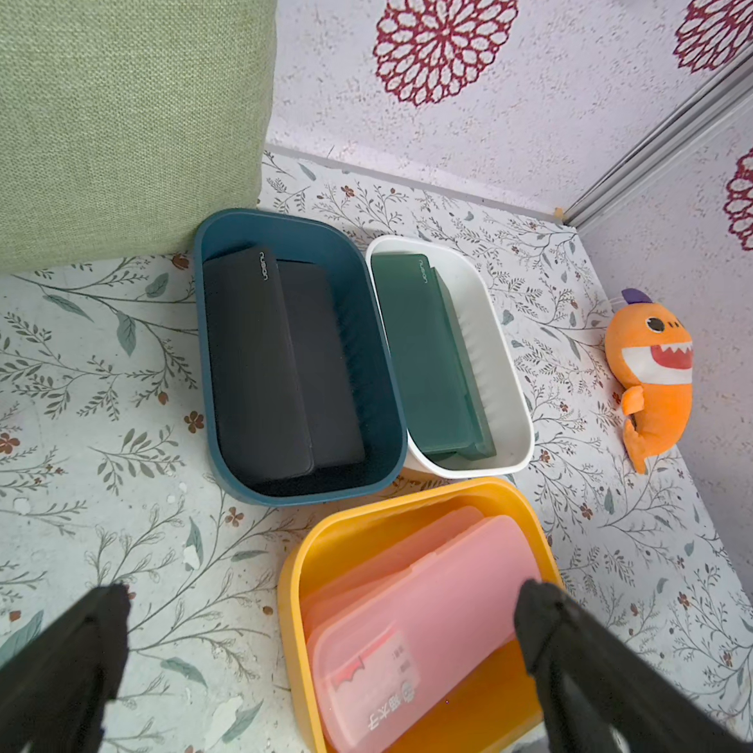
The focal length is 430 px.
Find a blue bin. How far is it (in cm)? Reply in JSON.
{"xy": [303, 240], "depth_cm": 41.9}
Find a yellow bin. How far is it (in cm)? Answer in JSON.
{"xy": [483, 716], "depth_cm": 31.4}
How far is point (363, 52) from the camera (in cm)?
48.7
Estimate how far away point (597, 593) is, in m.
0.468
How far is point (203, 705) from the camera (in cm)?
28.4
